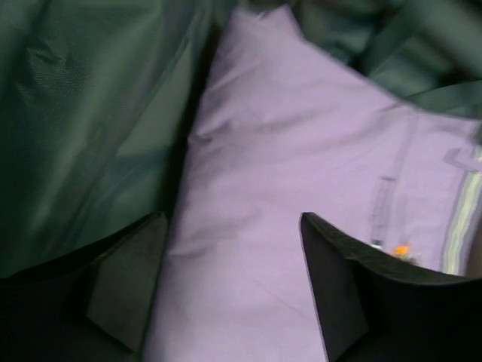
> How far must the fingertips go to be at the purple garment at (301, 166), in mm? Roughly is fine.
roughly 109 millimeters
